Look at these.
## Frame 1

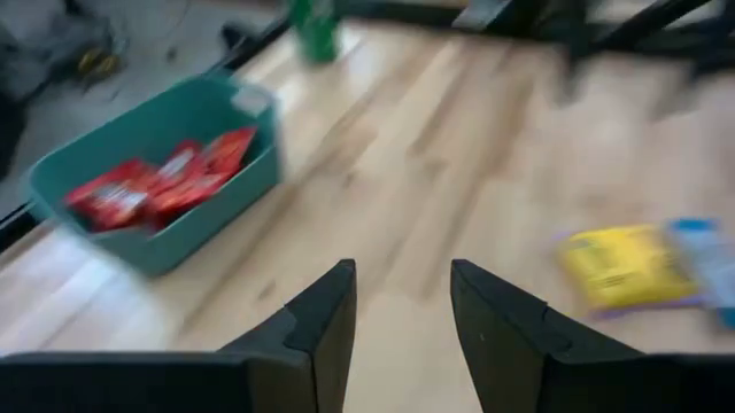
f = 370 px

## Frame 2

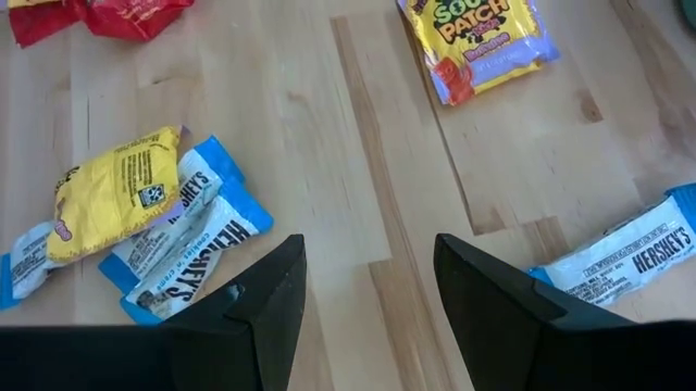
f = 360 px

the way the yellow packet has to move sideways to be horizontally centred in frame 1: left.
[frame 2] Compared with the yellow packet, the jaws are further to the right in the image.
